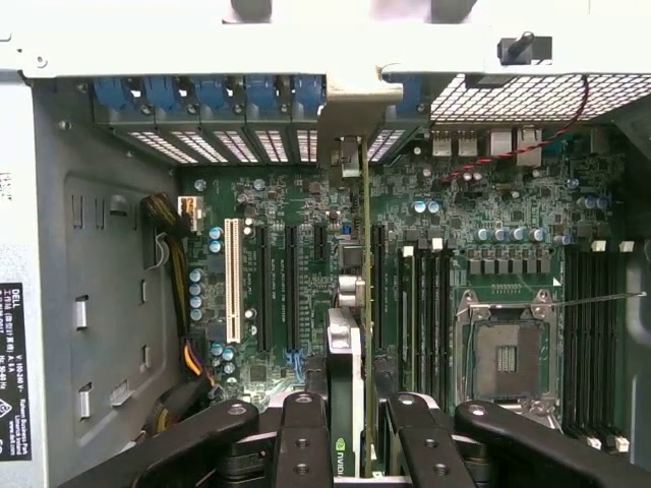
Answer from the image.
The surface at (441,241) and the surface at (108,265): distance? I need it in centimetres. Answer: 20.0 cm.
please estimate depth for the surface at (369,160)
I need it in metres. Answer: 0.269 m.
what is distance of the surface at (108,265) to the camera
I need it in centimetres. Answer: 18.9 cm.
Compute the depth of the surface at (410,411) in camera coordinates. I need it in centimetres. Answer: 10.1 cm.
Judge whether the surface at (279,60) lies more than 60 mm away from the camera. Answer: Yep.
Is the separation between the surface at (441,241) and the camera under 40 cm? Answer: Yep.
